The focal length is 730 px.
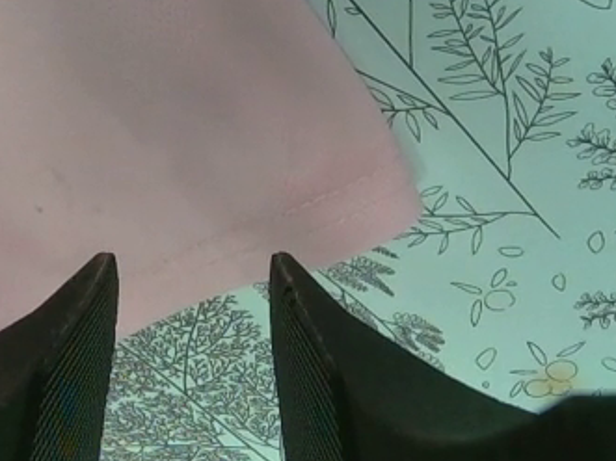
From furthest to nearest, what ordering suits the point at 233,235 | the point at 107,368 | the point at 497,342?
the point at 497,342
the point at 233,235
the point at 107,368

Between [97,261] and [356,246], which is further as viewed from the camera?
[356,246]

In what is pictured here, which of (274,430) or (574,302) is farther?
(274,430)

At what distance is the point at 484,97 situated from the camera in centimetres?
16.9

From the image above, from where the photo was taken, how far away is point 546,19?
0.515 ft

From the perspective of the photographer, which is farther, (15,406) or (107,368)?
(107,368)

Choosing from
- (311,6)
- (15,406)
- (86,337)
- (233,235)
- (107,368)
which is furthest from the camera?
(233,235)

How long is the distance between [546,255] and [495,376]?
4.9 centimetres

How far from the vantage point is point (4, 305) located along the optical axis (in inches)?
8.20

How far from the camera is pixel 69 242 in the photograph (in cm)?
19.3

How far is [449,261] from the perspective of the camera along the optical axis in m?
0.20

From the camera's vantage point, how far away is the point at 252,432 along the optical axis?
25.0 cm

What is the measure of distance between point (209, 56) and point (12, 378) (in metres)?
0.10

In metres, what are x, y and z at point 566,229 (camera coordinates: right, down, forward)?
(0.064, -0.001, 0.195)

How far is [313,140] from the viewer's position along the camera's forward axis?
17.4 centimetres

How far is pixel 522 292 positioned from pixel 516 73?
68 millimetres

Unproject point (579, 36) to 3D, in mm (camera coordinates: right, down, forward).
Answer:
(56, -41, 160)

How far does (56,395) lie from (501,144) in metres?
0.13

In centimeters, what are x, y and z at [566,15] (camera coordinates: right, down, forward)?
(5.3, -4.5, 15.7)

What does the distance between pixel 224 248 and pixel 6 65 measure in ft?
0.24

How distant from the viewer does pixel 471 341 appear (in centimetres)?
22.2

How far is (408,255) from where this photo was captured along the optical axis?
0.20 metres

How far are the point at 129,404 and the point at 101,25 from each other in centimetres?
13.5
